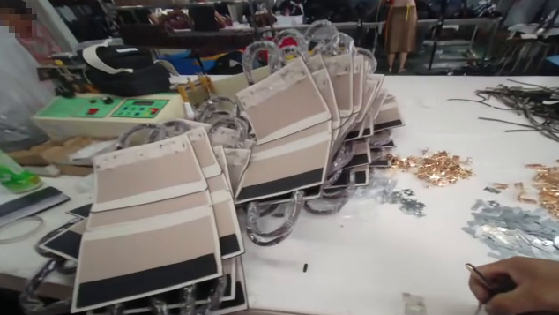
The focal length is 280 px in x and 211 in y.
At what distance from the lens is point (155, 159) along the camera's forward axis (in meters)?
0.579

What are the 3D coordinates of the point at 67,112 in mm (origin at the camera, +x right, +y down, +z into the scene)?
(-606, -149, 1000)

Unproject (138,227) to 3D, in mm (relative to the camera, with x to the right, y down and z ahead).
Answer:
(-215, 148, 450)

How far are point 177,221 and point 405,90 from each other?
129.2cm

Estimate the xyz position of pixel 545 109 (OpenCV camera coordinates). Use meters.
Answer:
(0.943, -0.229, 0.933)

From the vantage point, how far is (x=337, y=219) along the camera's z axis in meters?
0.516

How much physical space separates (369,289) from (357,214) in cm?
20.7

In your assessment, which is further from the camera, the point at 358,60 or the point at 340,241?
the point at 358,60

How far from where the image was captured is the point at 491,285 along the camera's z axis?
0.789 ft

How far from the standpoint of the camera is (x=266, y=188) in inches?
19.88

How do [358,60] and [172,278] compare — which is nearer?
[172,278]

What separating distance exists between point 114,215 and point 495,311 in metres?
0.566

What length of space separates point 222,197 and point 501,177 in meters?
0.614

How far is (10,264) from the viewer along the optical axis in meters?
0.542

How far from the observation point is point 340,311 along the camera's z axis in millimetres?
322

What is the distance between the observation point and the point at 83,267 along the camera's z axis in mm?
395

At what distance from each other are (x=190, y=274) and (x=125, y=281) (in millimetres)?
96

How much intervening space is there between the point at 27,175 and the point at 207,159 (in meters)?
0.587

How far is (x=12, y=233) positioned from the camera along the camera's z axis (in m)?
0.631

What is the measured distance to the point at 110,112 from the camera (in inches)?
36.77
